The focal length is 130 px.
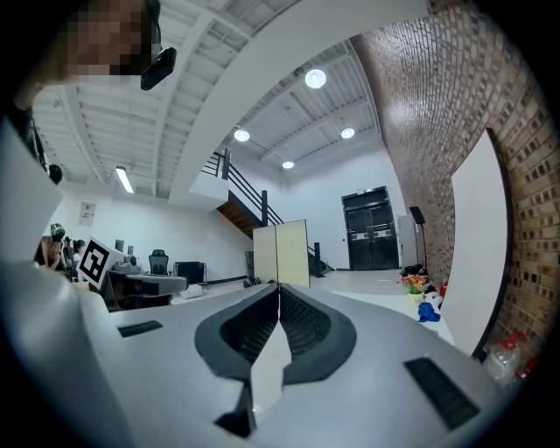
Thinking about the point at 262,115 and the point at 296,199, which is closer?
the point at 262,115

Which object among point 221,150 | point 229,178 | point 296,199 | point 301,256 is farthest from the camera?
point 296,199

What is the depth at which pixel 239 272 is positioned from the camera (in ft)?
15.538

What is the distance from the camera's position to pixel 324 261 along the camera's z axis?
18.827ft

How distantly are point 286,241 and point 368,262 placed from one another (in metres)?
3.863

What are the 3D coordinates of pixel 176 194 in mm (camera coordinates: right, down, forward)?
(-2565, -641, 2726)

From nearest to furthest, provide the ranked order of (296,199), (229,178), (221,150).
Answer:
(229,178) → (221,150) → (296,199)

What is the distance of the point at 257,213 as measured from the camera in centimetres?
516.4

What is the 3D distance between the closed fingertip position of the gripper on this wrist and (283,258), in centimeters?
327.7

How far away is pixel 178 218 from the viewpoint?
3498 mm

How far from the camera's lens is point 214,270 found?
4.031 meters

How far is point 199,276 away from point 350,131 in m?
7.154

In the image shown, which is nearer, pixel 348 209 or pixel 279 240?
pixel 279 240

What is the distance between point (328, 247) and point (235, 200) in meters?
4.396

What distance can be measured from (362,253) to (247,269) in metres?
4.783

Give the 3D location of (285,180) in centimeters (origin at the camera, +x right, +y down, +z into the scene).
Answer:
(32.3, -241.7, 775.4)

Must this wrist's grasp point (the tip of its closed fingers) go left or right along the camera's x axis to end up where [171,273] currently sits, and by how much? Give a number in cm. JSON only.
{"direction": "left", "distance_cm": 304.4}

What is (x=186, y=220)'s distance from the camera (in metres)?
3.689

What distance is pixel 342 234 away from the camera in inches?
213.85

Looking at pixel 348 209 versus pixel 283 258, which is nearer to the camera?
pixel 283 258

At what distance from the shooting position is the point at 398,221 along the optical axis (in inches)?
139.21

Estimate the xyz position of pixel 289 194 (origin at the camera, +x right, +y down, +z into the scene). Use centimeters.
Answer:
(50.8, -149.2, 745.4)

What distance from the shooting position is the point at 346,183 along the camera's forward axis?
550.5 cm

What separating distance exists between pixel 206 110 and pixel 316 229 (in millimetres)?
5965

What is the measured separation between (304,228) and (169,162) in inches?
130.12

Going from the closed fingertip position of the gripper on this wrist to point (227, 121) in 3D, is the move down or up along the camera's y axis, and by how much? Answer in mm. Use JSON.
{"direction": "up", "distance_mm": 1151}

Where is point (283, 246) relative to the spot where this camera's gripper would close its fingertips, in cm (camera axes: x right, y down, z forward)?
(9.9, 60.1, 319.8)
